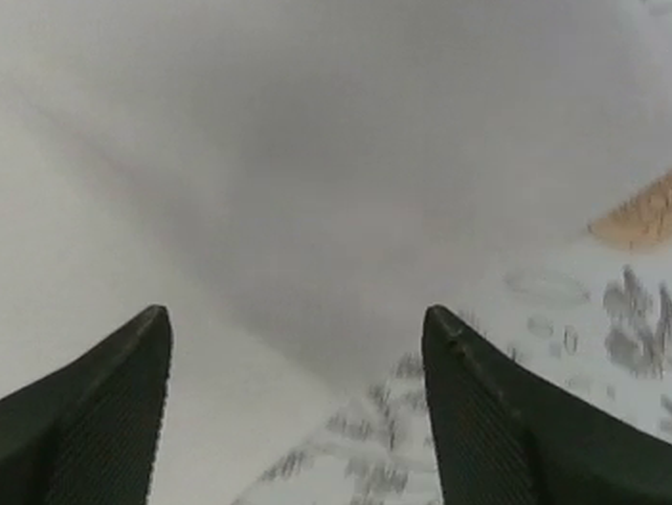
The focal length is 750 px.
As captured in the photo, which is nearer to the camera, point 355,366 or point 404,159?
point 404,159

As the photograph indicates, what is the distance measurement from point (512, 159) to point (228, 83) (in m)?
0.064

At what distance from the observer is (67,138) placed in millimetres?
167

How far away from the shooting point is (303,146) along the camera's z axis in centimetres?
16.7

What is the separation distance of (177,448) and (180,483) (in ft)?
0.046

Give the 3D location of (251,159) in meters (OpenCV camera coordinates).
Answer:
(-0.019, -0.021, 0.169)

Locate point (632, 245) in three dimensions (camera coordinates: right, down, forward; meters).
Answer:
(0.069, -0.002, 0.178)

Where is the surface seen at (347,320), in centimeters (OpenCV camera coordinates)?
(0.3, 1.7, 19.1)

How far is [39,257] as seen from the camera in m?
0.183

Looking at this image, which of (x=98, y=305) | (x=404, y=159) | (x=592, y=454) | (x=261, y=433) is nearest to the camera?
(x=592, y=454)

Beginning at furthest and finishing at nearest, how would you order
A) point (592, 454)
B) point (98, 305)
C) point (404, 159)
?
point (98, 305) → point (404, 159) → point (592, 454)

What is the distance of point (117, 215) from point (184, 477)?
88 millimetres

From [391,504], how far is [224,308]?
0.082 meters

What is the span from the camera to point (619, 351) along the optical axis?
19.4 centimetres

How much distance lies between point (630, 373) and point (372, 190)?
0.280 feet

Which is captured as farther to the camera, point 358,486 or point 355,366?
point 358,486

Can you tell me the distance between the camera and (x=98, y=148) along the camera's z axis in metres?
0.168

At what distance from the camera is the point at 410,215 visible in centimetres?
17.5

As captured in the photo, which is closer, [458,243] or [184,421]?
[458,243]

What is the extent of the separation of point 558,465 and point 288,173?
0.353 feet

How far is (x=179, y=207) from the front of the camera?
0.176m

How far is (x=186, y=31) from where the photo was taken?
0.154m

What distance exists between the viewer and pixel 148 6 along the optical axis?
152mm
